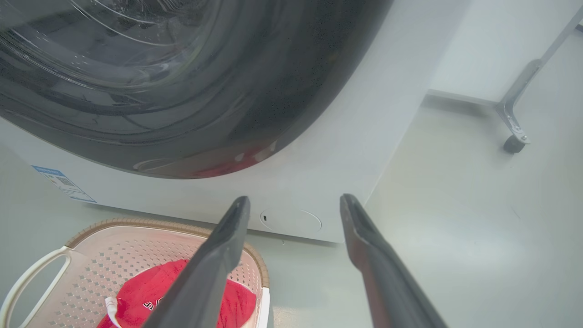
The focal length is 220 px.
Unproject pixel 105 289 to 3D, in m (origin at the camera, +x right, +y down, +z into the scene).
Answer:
(-0.300, 0.174, 0.352)

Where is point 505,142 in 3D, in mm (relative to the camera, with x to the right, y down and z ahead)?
(667, -125, 680)

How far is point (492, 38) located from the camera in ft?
1.987

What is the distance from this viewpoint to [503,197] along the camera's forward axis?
0.551 meters

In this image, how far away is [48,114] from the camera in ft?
0.823

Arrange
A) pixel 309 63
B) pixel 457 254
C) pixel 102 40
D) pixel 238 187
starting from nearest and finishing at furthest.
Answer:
pixel 309 63, pixel 102 40, pixel 238 187, pixel 457 254

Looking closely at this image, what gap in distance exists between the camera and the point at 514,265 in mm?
442

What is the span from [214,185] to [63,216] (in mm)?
411

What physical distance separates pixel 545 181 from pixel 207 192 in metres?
0.858

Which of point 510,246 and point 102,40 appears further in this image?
point 510,246

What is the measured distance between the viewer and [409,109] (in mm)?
195

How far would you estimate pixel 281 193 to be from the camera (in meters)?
0.328

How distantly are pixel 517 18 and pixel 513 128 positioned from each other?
12.25 inches

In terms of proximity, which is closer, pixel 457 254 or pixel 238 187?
pixel 238 187

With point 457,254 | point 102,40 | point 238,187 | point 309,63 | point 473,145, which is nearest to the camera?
point 309,63

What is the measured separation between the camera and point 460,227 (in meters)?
0.496

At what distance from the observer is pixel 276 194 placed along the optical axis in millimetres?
331

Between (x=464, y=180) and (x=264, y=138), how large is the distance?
616 millimetres

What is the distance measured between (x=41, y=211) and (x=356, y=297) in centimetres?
69.3

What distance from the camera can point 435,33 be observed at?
0.149m

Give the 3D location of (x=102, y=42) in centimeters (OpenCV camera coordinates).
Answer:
(-19.5, -14.5, 22.2)

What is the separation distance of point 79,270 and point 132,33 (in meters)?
0.323

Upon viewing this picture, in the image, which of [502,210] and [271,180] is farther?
[502,210]
